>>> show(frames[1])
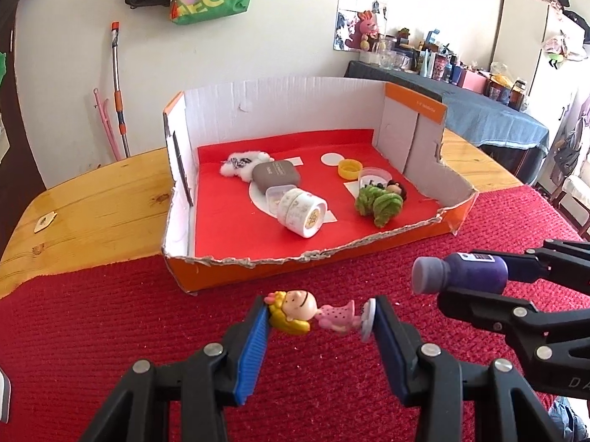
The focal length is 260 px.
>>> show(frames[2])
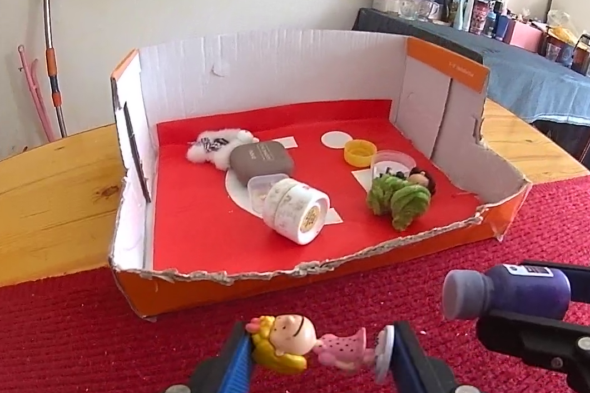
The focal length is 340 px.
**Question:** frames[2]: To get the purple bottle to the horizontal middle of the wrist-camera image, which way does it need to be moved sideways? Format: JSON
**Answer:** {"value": "left"}

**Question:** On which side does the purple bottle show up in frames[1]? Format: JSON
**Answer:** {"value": "right"}

